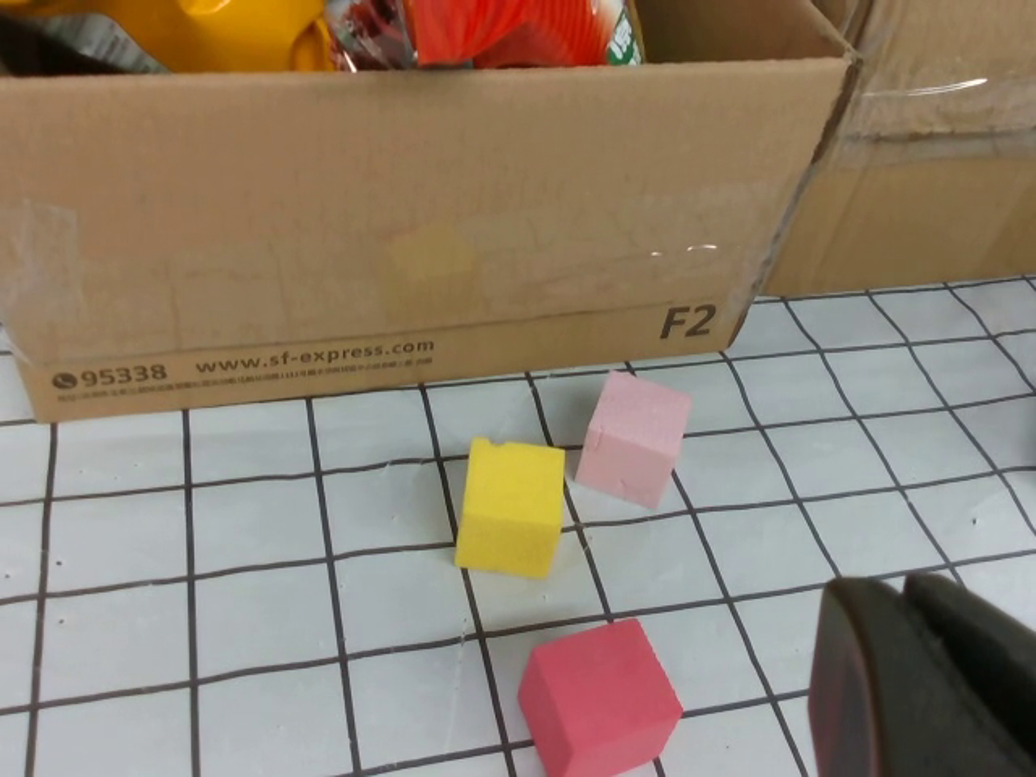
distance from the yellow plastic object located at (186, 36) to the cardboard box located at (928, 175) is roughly 335 mm
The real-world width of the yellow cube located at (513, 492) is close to 37 mm.
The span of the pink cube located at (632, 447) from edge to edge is 37 mm.
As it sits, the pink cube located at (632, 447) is 37 mm tall.
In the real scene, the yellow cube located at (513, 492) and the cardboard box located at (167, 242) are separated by 152 mm, point to point.
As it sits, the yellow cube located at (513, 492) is 38 mm tall.
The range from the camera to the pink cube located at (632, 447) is 394 mm.
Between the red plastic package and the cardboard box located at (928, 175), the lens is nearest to the red plastic package.
